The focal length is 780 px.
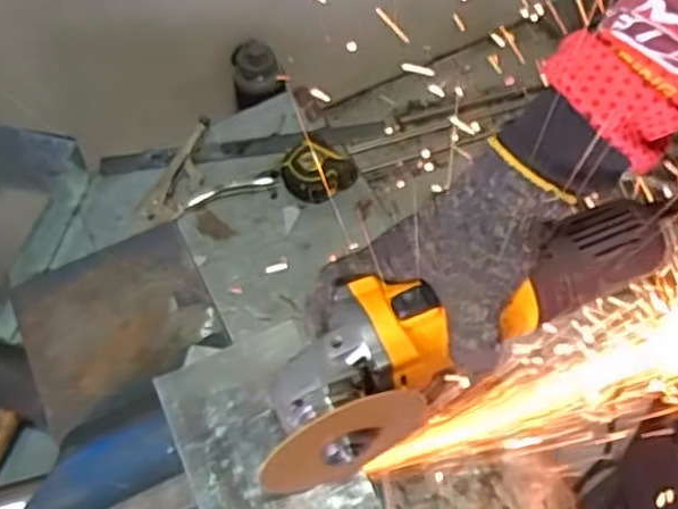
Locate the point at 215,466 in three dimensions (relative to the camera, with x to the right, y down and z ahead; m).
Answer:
(-0.078, 0.133, 0.490)

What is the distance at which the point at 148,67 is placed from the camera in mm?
1382

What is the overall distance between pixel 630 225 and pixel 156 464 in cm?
34.1

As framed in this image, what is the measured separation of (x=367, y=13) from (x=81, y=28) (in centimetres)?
56.2

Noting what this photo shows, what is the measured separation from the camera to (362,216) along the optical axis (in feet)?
2.941

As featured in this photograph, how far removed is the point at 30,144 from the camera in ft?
2.968

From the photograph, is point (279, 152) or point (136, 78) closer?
point (279, 152)

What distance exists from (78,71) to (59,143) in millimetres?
481

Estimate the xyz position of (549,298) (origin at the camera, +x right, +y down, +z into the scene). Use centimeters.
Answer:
(12.9, 2.7, 48.2)

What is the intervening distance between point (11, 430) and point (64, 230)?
0.249 meters

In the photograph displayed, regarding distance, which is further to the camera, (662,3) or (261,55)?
(261,55)

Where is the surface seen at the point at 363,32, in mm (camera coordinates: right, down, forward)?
(50, -447, 1577)

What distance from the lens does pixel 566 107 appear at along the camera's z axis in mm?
436

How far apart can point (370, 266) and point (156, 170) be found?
53.5 cm

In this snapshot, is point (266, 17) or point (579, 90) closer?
point (579, 90)

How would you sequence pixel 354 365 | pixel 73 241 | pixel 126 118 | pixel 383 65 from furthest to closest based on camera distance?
pixel 383 65 → pixel 126 118 → pixel 73 241 → pixel 354 365

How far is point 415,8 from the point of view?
1.586 meters

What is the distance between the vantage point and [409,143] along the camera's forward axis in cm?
161.5

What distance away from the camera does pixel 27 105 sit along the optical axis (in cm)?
130.4

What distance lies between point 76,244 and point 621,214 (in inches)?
24.23

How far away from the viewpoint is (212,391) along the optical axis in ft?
1.684

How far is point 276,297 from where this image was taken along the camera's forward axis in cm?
84.9

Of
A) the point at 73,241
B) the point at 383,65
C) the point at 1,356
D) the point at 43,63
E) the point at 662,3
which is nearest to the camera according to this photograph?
the point at 662,3
